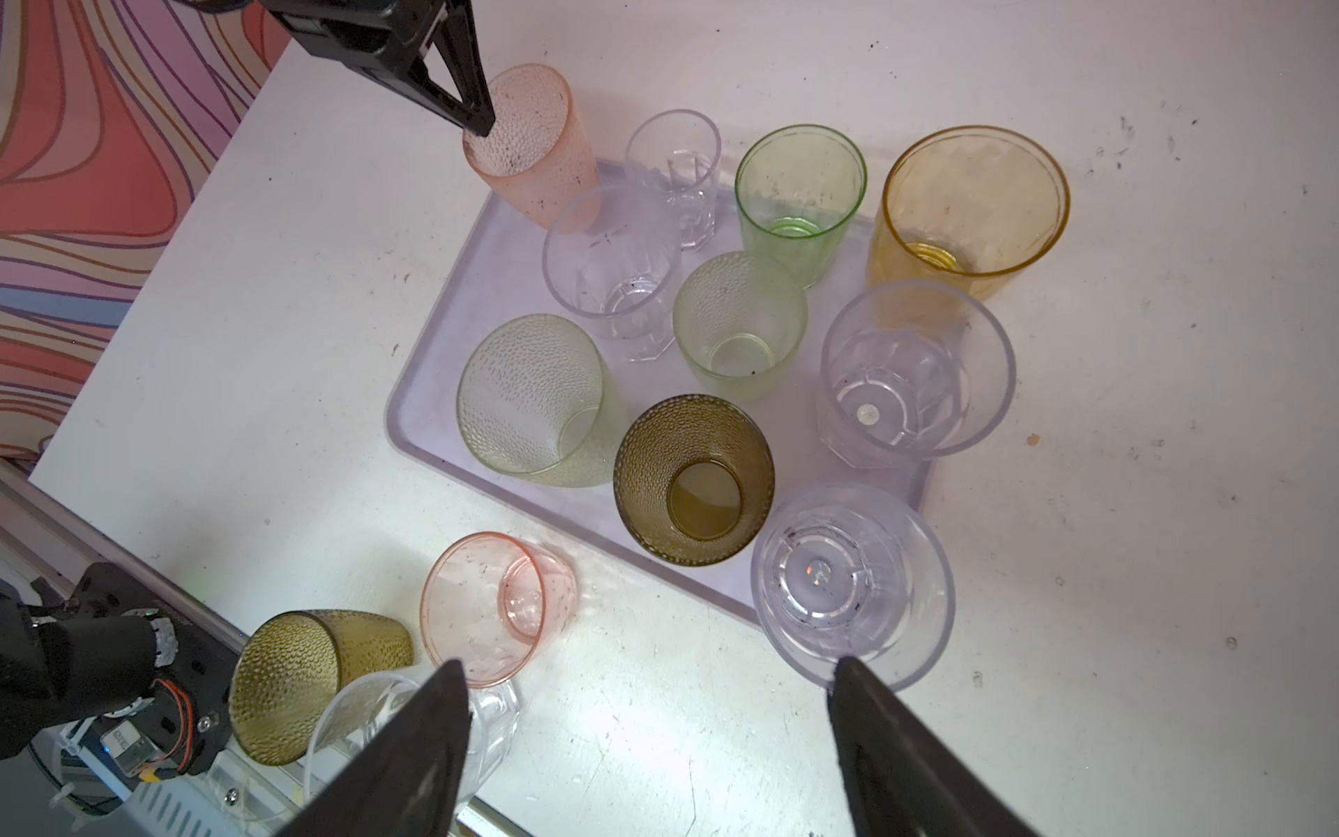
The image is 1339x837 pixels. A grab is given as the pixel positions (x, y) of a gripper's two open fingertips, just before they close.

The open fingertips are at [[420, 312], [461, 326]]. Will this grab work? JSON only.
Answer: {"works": true}

